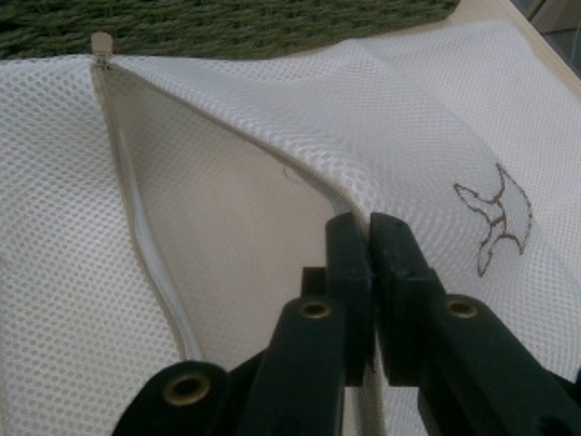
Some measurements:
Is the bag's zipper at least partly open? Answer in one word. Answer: Yes
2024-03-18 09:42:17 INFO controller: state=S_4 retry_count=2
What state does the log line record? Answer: The log line records the state S_4.
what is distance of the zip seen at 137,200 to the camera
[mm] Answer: 233mm
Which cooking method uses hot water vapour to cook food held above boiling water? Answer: Steaming
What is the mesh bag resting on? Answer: It is lying on a pale, light-coloured surface.
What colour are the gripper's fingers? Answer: Black
